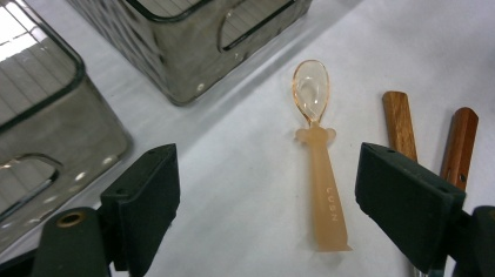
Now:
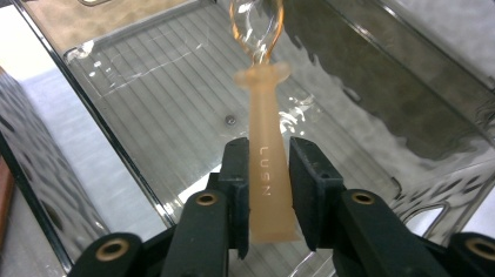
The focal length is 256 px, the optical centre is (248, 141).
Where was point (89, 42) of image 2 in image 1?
out of view
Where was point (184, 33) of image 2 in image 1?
out of view
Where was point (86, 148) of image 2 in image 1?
out of view
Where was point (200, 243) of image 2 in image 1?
on the gripper
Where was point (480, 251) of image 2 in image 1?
on the gripper
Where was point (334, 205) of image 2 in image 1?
on the gripper
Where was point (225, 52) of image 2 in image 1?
out of view
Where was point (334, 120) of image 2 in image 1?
out of view
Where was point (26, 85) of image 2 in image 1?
out of view
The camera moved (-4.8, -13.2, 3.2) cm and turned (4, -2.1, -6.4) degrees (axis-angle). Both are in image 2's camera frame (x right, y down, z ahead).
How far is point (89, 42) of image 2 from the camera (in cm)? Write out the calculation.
In image 1: out of view, so can't triangulate
Depth ≈ 21.1 cm
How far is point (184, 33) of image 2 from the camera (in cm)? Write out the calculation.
In image 1: out of view, so can't triangulate
Depth ≈ 23.3 cm
